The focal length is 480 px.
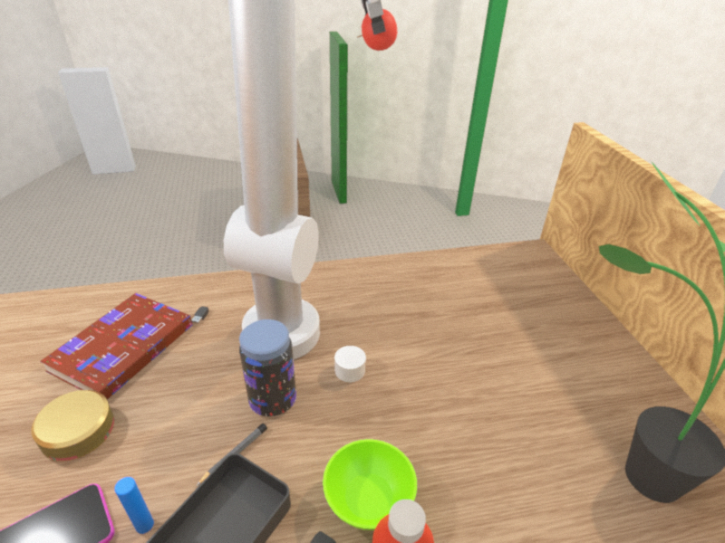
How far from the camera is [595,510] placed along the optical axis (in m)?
0.551

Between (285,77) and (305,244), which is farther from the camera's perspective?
(305,244)

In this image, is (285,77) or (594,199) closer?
(285,77)

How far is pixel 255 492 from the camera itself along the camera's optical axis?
55.4 centimetres

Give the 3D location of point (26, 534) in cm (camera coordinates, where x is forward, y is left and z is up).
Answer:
(50.7, 35.2, -27.6)

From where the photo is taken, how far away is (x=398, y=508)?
1.326ft

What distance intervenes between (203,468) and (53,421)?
19.1 cm

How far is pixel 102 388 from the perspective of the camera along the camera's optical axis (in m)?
0.645

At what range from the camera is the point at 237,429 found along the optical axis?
62.4 cm

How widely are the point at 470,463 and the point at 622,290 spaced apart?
0.411 m

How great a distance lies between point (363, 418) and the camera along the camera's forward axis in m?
0.642

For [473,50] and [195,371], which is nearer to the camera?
[195,371]

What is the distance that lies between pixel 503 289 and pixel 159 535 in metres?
0.640

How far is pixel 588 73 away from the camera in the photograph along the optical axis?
8.287ft

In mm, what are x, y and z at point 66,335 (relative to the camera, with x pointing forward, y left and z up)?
(751, 459, -99)

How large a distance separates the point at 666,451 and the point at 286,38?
60.0cm

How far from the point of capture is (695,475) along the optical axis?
1.647ft
